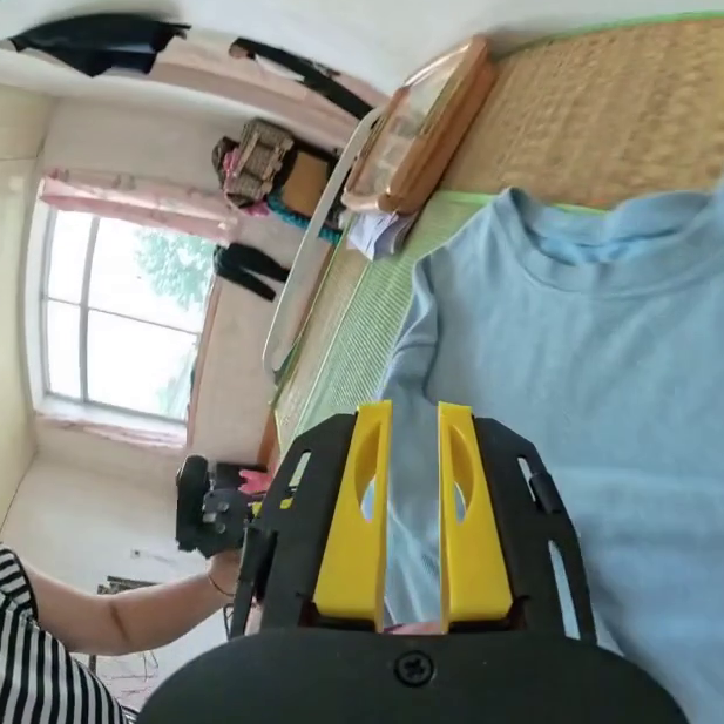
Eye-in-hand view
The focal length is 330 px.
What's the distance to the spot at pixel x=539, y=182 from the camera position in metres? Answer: ~0.31 m
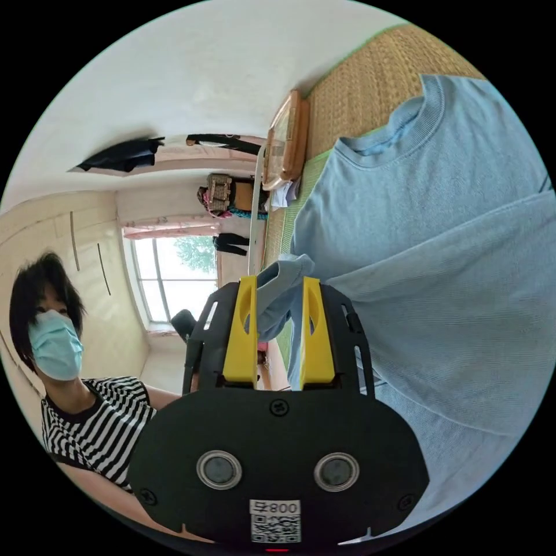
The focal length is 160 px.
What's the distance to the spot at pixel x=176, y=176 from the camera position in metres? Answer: ~2.07 m
